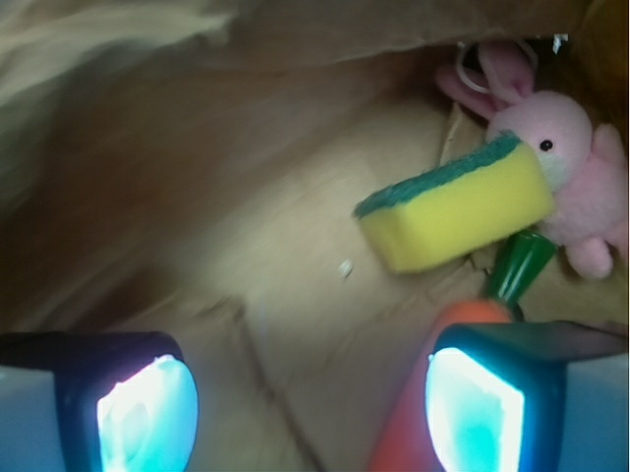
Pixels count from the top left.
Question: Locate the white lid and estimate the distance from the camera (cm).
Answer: Not in the image.

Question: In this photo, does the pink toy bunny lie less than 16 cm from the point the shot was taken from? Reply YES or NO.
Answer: YES.

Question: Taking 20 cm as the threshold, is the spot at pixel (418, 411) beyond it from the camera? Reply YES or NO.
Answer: NO.

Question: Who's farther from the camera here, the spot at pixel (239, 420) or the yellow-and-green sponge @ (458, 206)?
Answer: spot at pixel (239, 420)

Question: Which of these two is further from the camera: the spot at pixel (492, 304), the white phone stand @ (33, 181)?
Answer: Not found.

